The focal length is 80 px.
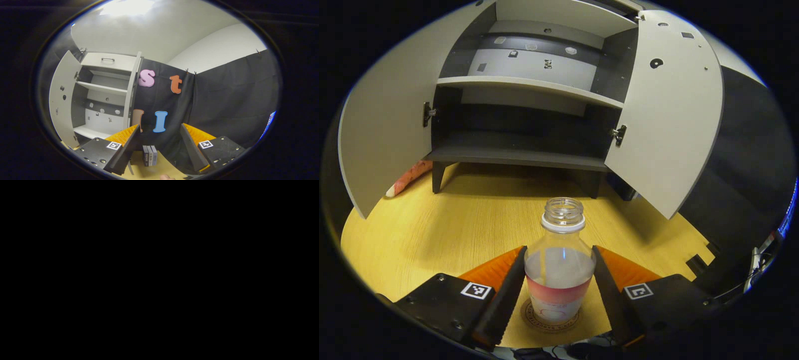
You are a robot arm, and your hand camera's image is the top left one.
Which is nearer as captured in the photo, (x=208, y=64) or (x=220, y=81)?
(x=220, y=81)

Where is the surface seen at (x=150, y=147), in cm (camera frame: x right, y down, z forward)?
(-7.0, 47.7, 45.6)

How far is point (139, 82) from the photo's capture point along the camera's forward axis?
0.829 m

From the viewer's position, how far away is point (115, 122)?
0.681 metres

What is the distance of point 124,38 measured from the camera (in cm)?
157.9

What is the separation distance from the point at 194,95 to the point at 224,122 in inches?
23.70

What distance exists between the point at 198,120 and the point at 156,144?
1.997 ft

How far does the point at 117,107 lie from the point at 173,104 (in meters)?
0.636

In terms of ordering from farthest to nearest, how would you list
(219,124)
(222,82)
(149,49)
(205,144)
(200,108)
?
(149,49) > (200,108) > (222,82) > (219,124) > (205,144)

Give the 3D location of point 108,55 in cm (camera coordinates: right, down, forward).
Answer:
(-41.4, -33.2, 48.4)

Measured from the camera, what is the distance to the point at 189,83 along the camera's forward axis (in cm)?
110.1

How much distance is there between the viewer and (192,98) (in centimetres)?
103.8

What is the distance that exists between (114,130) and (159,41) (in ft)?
7.883

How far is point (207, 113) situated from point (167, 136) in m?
0.555

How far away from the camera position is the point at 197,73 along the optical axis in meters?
1.307

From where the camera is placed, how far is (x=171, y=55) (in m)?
2.465

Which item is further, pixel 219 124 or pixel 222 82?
pixel 222 82

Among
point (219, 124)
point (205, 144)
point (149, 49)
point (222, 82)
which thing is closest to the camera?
point (205, 144)

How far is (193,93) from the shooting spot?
107.2cm

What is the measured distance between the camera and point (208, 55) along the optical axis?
45.21 inches

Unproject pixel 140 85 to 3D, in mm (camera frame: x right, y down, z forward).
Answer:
(-203, -69, 842)

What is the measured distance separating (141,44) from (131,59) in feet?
6.299

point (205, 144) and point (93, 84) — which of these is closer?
point (205, 144)
